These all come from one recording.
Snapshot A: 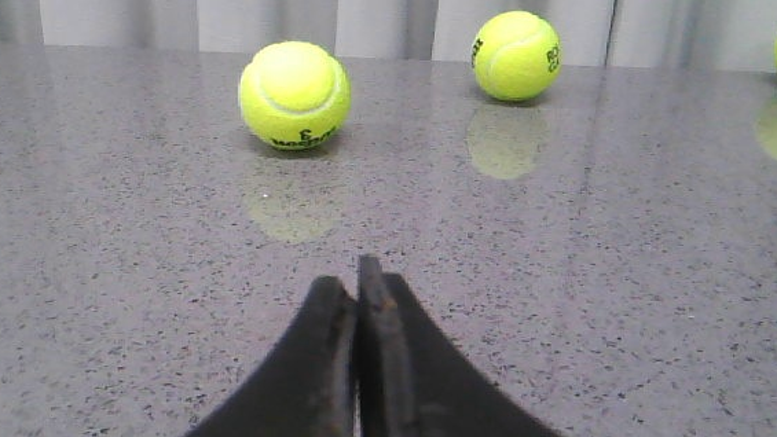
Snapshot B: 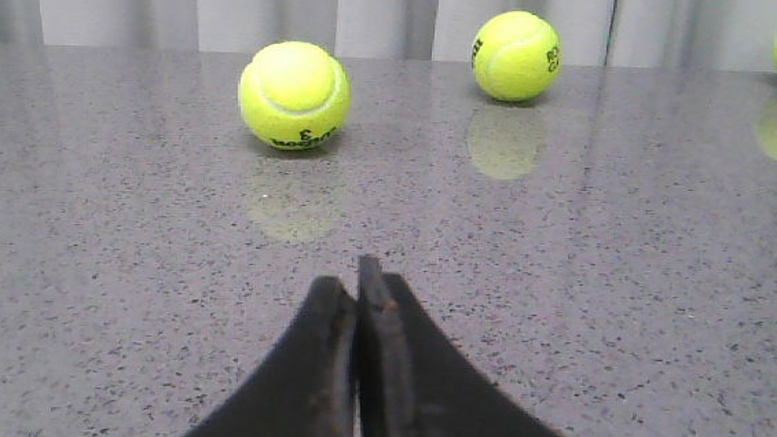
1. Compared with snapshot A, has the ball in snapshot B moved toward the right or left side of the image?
Left
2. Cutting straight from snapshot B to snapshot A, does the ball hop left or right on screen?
Right
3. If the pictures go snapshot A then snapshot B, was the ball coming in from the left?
No
